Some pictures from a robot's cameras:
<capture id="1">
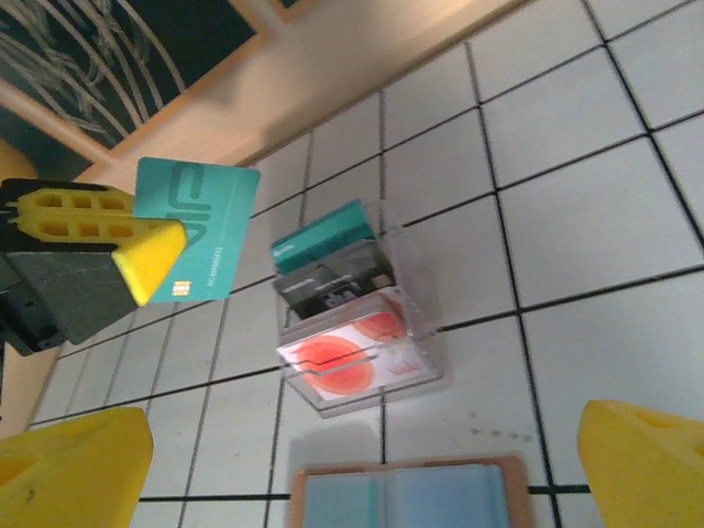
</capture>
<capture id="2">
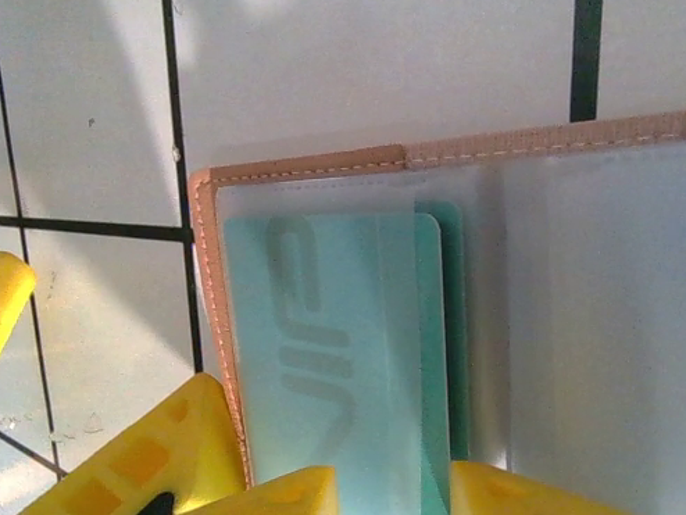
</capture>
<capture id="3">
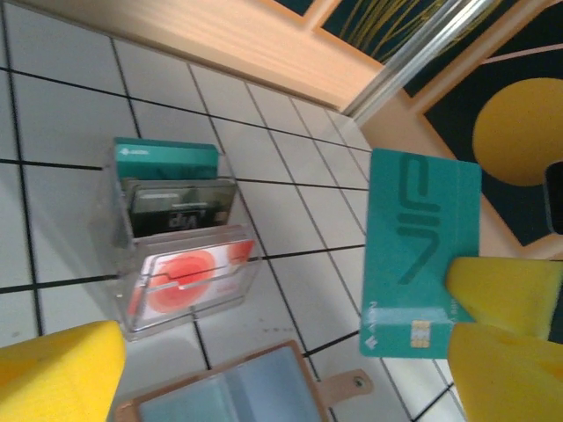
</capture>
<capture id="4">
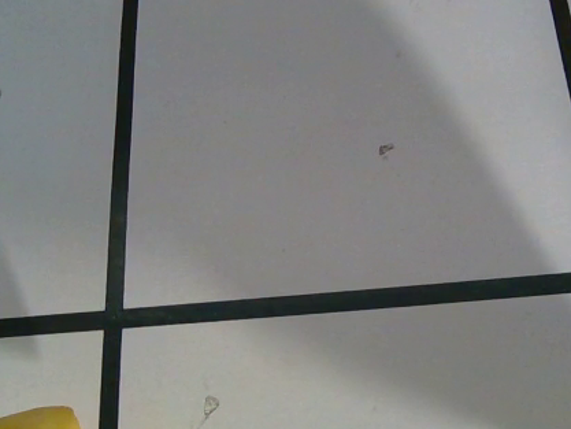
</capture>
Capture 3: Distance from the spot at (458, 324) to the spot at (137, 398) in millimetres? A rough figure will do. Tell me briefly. Roughly 204mm.
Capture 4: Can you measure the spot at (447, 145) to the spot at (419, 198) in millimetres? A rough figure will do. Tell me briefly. approx 13mm
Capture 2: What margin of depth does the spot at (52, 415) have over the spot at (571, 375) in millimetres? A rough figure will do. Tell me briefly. Estimated 139mm.
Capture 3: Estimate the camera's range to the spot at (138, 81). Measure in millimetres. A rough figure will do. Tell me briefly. About 388mm.
